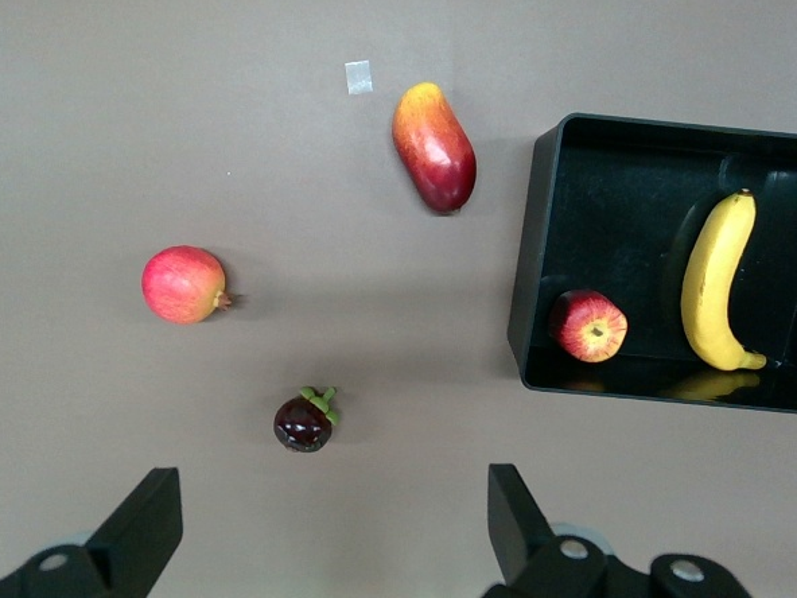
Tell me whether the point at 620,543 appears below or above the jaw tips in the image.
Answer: below
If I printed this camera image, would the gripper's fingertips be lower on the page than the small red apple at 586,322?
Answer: yes
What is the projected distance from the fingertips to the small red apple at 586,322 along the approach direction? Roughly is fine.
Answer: ~328 mm
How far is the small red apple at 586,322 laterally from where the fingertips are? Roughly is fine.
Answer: right: 213 mm
